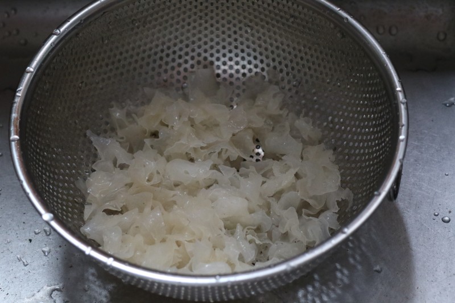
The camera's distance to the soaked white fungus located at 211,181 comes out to 437 millimetres.
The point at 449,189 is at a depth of 447 millimetres.
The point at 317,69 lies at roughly 452 millimetres from the camera.
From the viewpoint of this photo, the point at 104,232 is 405 millimetres away.
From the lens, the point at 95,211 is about 419 millimetres away.
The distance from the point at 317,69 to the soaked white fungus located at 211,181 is 96 millimetres.
